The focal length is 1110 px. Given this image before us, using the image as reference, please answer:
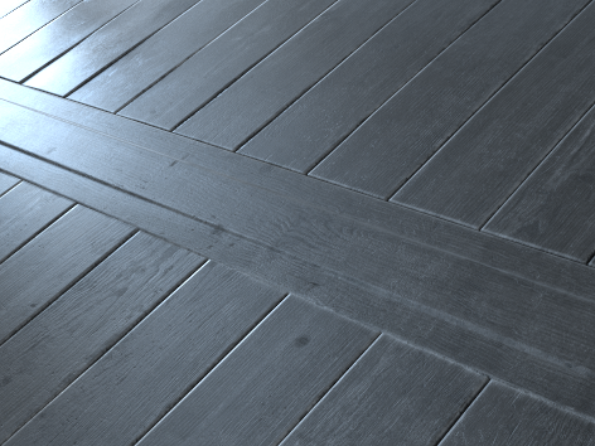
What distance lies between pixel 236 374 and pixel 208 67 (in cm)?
85

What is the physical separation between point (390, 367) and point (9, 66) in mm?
1388

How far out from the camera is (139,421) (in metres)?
1.45

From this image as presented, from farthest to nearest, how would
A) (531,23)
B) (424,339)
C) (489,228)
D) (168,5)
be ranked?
(168,5), (531,23), (489,228), (424,339)

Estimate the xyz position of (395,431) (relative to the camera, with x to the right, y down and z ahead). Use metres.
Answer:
(0.11, 0.24, 1.29)

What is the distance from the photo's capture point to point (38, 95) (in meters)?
2.27

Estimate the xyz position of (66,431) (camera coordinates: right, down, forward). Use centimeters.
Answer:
(-29, 26, 148)

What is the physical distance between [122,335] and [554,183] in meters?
0.63

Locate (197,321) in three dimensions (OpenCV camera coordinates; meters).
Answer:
(-0.13, 0.13, 1.56)

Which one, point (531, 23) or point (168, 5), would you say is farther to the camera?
point (168, 5)

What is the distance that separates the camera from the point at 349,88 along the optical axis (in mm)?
1910

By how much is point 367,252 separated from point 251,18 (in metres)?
0.86

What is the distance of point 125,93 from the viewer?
2.16 meters

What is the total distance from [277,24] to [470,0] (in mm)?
400

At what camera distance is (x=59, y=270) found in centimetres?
177

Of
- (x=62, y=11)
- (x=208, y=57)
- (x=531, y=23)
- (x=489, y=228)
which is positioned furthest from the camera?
(x=62, y=11)

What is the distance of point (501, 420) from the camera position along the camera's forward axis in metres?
1.25

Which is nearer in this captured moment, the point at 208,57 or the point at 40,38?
the point at 208,57

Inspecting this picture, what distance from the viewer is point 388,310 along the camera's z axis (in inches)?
56.9

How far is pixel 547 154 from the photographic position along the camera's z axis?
62.7 inches

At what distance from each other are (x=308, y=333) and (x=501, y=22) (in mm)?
756

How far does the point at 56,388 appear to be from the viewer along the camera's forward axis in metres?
1.56

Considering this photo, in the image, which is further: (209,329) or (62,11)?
(62,11)
